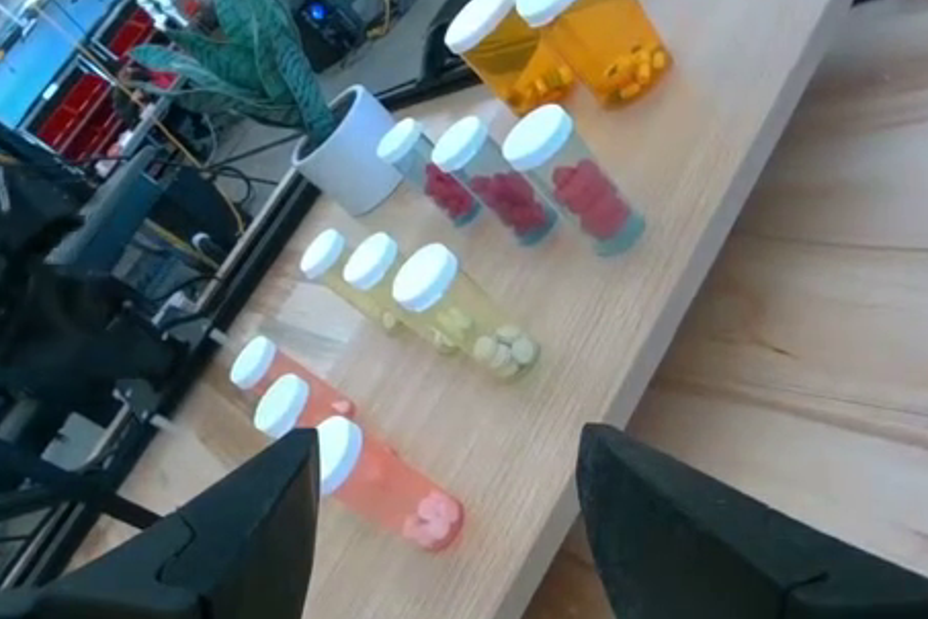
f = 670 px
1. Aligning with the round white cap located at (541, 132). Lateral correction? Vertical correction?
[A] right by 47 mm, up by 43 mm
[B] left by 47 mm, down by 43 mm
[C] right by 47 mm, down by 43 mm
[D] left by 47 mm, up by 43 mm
A
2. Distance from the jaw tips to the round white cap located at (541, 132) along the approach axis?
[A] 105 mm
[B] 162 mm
B
